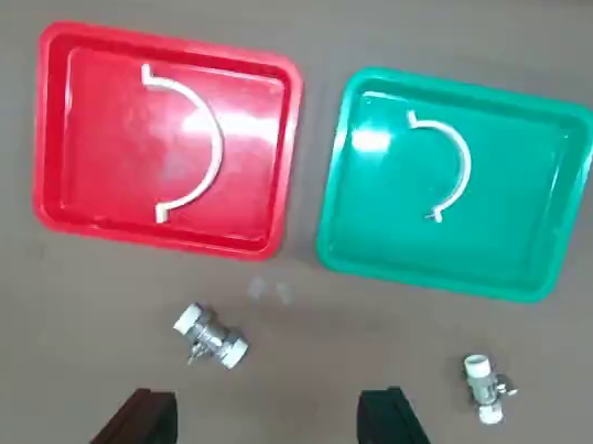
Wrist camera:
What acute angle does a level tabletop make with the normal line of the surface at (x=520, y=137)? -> 90 degrees
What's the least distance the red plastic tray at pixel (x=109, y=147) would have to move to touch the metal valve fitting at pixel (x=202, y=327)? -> 7.4 centimeters
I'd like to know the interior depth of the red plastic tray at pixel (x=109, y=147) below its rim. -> 2.4 centimeters
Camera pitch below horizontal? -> 84 degrees
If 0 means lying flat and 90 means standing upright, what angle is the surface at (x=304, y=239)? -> 0 degrees
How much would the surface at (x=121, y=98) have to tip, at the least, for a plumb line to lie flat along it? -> 90 degrees
